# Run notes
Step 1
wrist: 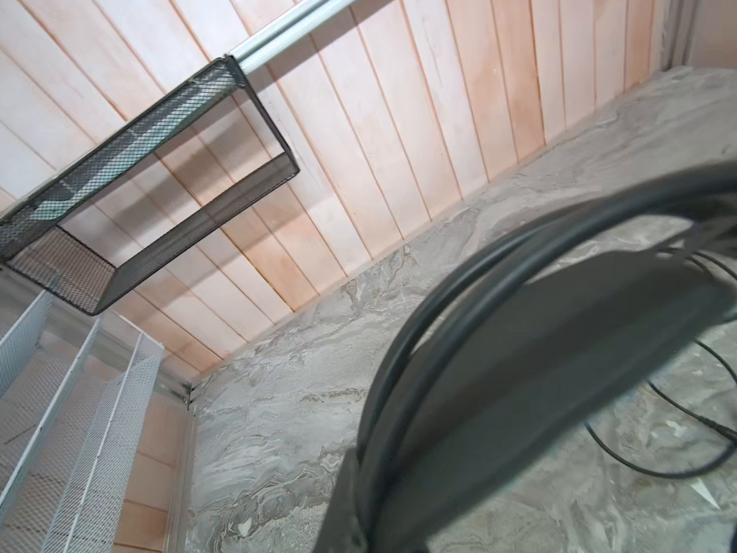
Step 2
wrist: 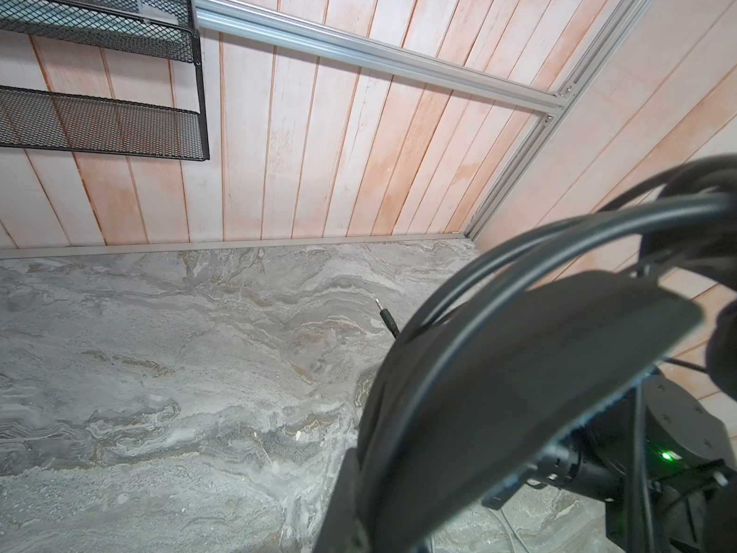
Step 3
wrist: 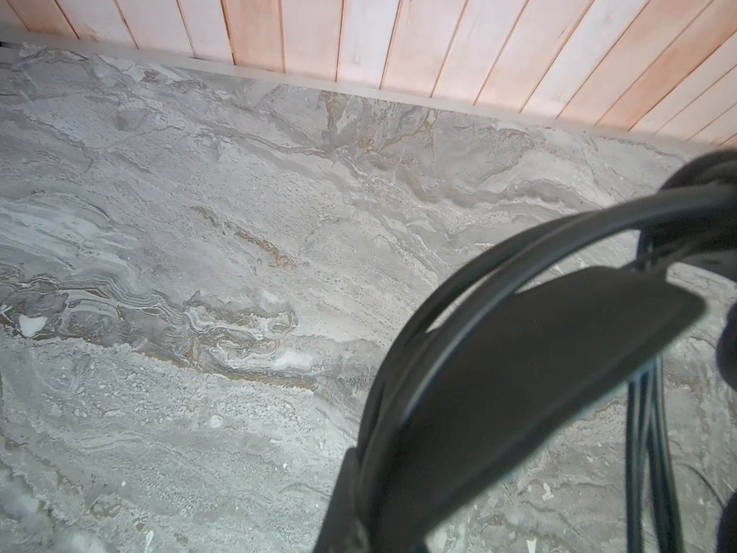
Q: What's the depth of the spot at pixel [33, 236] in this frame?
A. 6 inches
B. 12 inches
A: B
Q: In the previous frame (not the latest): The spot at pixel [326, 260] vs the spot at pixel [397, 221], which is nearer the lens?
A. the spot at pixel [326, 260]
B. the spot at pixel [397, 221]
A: A
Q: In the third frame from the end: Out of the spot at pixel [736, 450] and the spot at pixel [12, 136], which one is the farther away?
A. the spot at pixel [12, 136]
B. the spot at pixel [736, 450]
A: A
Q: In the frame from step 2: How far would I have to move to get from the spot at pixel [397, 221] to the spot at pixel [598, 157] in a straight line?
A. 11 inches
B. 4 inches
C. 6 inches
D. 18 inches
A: D
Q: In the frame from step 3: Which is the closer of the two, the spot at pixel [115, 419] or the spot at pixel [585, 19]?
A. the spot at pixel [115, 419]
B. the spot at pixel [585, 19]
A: A
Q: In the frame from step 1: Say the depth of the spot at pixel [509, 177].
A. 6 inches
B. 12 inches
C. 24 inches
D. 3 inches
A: C
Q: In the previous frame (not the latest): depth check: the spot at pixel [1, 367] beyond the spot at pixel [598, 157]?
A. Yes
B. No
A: B
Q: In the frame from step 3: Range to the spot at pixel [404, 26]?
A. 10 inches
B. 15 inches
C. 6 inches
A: B
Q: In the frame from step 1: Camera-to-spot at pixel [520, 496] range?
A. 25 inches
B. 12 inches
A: B
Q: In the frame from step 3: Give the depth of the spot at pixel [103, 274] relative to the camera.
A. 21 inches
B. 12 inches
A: B
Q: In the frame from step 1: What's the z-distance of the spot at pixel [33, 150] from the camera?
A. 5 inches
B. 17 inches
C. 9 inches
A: B
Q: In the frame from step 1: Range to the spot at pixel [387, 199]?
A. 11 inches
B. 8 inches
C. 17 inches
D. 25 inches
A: D
